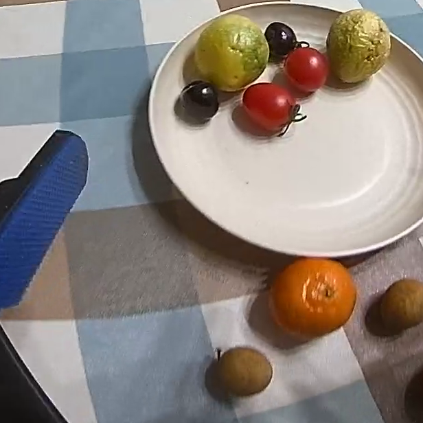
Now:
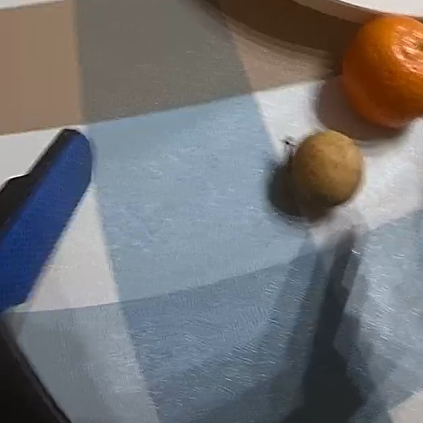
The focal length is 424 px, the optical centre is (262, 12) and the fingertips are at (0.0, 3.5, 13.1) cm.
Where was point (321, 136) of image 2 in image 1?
[240, 353]
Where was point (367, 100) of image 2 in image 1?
[282, 325]
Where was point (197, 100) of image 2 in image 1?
[153, 316]
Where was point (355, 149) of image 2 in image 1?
[264, 364]
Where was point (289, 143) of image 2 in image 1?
[220, 351]
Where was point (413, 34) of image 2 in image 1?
[325, 280]
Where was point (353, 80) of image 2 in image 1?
[273, 308]
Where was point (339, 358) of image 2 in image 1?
out of view
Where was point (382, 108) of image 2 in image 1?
[294, 331]
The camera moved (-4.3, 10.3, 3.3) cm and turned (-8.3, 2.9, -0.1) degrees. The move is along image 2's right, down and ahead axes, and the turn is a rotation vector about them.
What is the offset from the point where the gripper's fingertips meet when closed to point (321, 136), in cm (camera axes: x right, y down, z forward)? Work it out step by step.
Match in image 1: (240, 353)
Lens distortion: too large to triangulate
Depth by eye ≈ 15.4 cm
Right of the camera ≈ 2.2 cm
Down from the camera ≈ 4.7 cm
From the fingertips = (right, down, depth) - fingertips = (2.2, 4.7, 15.4) - (0.0, 3.5, 13.1) = (2.2, 1.2, 2.3) cm
Is that point where the fingertips would close? no
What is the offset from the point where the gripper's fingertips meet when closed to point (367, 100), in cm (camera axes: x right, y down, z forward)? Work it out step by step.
Match in image 1: (282, 325)
Lens distortion: too large to triangulate
Depth by eye ≈ 17.2 cm
Right of the camera ≈ 4.4 cm
Down from the camera ≈ 3.7 cm
From the fingertips = (right, down, depth) - fingertips = (4.4, 3.7, 17.2) - (0.0, 3.5, 13.1) = (4.4, 0.2, 4.1) cm
Is that point where the fingertips would close? no
